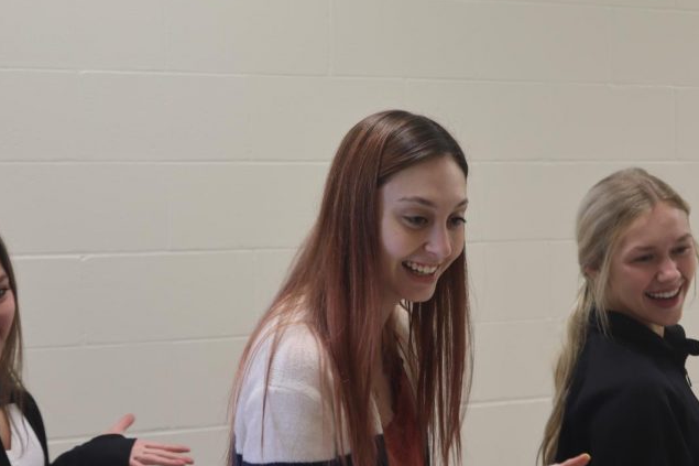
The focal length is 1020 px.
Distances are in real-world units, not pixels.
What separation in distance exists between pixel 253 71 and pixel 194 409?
93cm

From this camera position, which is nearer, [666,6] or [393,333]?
[393,333]

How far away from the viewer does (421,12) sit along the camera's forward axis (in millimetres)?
2955

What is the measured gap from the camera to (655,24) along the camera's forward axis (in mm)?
3230

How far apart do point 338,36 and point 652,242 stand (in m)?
1.17

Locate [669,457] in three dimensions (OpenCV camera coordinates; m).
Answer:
(0.60, 0.42, 1.89)

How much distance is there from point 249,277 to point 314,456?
4.50ft

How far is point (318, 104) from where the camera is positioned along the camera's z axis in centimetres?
285

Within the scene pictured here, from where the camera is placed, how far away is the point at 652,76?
3230mm

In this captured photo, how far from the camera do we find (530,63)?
122 inches

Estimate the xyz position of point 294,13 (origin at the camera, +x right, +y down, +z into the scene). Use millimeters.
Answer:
(-152, -603, 2817)

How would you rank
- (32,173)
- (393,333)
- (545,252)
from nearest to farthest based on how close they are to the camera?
(393,333), (32,173), (545,252)

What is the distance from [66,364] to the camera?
2616 millimetres

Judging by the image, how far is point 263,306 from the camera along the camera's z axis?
2788 millimetres

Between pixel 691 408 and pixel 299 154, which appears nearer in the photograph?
pixel 691 408

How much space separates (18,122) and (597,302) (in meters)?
1.49

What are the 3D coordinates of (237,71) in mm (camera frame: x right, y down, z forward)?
(-304, -437, 2761)

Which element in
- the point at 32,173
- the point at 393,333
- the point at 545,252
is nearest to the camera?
the point at 393,333

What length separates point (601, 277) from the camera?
2.10 m

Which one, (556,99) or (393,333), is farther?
(556,99)

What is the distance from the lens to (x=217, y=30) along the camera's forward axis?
108 inches

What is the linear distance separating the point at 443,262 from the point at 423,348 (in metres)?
0.21

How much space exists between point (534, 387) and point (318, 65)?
3.84ft
